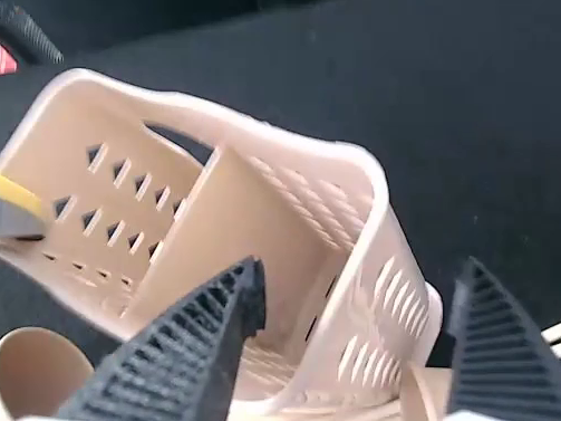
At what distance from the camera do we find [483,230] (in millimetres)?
273

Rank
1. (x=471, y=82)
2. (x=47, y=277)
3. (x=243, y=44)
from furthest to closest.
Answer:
1. (x=243, y=44)
2. (x=471, y=82)
3. (x=47, y=277)

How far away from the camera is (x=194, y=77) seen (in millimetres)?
403

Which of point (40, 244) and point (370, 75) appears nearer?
point (40, 244)

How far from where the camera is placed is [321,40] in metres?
0.375

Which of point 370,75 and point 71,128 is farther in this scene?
point 370,75

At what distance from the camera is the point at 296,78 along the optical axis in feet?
1.203

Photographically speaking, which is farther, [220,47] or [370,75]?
[220,47]

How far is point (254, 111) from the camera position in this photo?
366 mm

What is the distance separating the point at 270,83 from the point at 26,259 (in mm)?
225

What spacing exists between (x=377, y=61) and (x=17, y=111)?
0.319 metres

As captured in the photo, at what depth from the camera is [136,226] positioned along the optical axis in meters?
0.247

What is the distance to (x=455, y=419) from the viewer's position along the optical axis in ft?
0.256

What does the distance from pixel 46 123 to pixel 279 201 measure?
4.12 inches

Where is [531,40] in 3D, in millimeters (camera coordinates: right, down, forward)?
(158, -107, 314)

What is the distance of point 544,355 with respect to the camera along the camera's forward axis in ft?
0.302

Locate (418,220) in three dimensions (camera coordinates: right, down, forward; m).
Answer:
(0.079, 0.006, 0.288)

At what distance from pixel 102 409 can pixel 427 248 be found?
22.4 centimetres

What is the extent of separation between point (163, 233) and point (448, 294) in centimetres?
15.1

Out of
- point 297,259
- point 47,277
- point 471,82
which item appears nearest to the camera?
point 47,277

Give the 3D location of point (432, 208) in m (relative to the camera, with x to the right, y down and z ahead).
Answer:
(0.087, -0.001, 0.289)

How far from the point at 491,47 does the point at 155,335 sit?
11.86 inches

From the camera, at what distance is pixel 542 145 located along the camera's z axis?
283 millimetres
